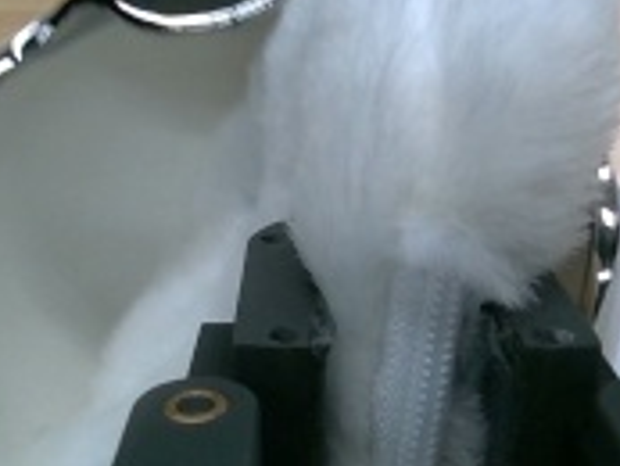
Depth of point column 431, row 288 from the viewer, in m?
It's 0.080 metres away.

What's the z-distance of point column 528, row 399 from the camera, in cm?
It's about 7.6 centimetres away.

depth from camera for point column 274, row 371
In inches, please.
About 3.1 inches.

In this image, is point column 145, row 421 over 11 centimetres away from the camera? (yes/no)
no

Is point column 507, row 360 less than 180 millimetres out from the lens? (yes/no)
yes

